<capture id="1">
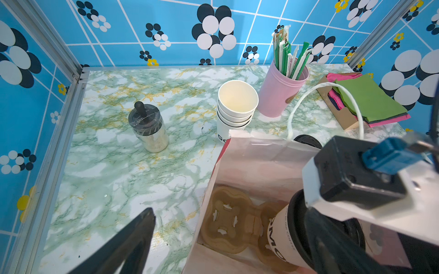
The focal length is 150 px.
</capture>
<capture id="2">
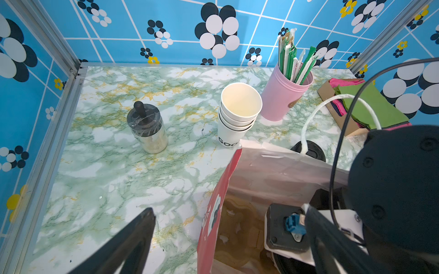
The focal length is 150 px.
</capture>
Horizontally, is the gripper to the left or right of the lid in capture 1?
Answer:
right
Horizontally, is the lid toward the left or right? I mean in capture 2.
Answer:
left
